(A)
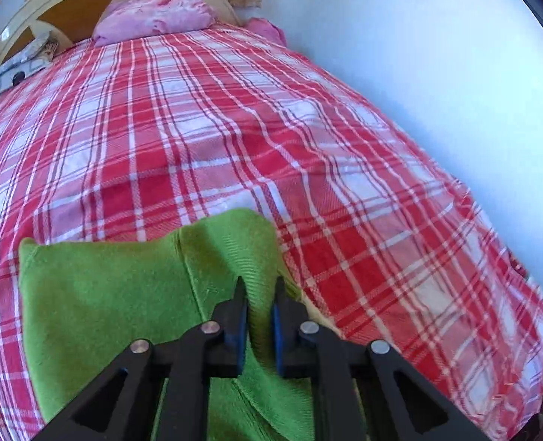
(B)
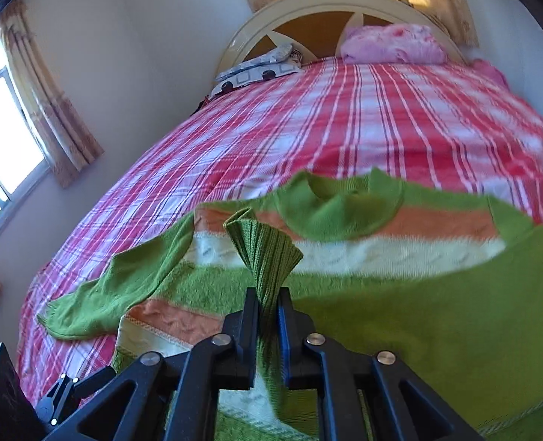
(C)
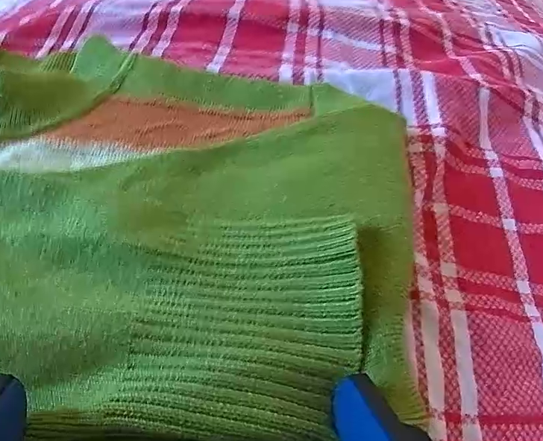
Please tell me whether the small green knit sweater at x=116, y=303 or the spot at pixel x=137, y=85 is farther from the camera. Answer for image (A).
The spot at pixel x=137, y=85
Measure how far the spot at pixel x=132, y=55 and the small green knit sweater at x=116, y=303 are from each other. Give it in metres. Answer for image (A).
0.727 m
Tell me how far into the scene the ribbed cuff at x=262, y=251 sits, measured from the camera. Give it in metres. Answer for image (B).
0.109 m
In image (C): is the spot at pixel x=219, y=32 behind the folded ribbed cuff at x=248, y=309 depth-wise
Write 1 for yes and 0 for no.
1
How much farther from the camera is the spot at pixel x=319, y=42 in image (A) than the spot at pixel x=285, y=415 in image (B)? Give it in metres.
1.267 m
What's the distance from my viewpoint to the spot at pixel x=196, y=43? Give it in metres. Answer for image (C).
0.287 m
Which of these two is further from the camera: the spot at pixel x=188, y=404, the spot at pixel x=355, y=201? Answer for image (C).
The spot at pixel x=355, y=201
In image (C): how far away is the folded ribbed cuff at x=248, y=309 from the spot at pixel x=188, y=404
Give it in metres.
0.032 m
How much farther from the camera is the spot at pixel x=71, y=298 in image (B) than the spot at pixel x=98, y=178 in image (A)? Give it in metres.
0.099 m
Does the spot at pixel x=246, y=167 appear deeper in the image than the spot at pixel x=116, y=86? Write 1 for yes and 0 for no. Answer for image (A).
0
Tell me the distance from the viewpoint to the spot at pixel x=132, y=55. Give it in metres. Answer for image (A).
0.460 m
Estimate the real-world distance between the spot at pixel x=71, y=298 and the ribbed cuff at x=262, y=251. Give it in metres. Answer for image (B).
0.439 m
